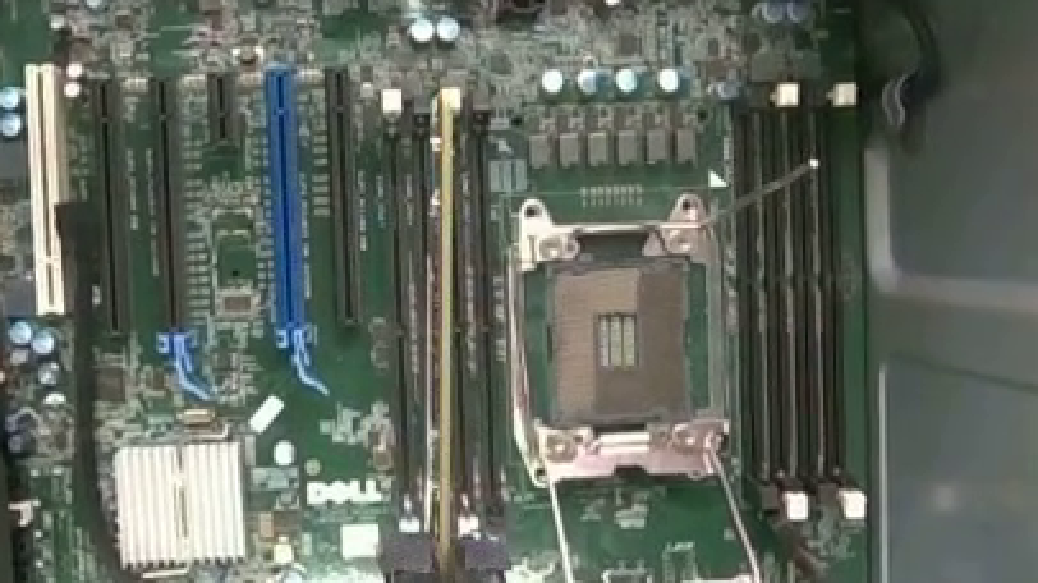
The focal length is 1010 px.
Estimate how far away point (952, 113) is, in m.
0.312
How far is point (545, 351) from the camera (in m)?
0.361
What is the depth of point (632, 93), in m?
0.358
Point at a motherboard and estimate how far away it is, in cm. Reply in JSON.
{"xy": [510, 251], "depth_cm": 35.8}
